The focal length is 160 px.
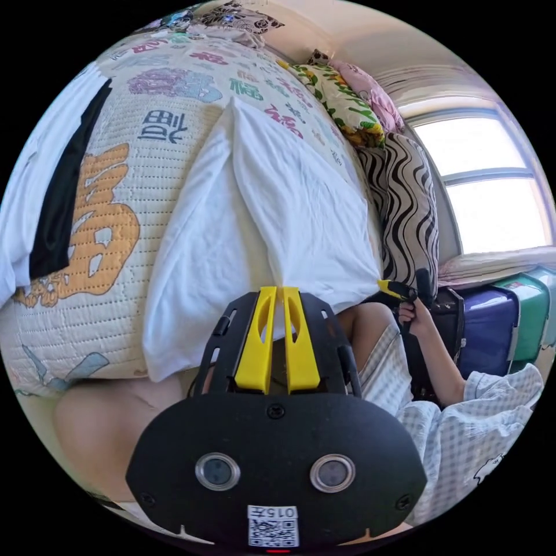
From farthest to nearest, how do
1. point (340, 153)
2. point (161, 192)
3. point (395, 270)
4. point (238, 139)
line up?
point (395, 270) → point (340, 153) → point (238, 139) → point (161, 192)

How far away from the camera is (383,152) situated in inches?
31.59

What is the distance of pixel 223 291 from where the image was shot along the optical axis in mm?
167

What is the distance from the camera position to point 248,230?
19.6cm

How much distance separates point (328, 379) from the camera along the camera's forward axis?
61 mm

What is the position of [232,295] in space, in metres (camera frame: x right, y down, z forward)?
(-0.054, 0.012, 0.173)

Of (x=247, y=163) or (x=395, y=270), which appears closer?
(x=247, y=163)

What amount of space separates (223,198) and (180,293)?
0.411 ft

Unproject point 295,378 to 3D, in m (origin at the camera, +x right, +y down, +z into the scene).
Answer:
(0.006, 0.040, 0.062)

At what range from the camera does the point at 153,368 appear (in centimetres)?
10.8

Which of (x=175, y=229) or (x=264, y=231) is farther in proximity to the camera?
(x=264, y=231)

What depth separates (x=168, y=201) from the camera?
0.136 meters

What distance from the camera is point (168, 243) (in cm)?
13.3

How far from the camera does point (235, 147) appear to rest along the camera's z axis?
0.176 metres

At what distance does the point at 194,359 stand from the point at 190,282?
0.078 m

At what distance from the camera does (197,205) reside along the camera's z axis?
6.12 inches

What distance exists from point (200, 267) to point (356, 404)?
16.5 cm

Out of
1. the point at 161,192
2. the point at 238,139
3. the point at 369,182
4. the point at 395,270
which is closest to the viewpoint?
the point at 161,192

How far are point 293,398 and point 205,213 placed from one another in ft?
0.620

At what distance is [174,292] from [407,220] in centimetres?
93.4

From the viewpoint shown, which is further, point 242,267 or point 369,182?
point 369,182

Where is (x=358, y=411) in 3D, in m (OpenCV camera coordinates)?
(0.027, 0.045, 0.043)

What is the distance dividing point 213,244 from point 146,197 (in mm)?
93
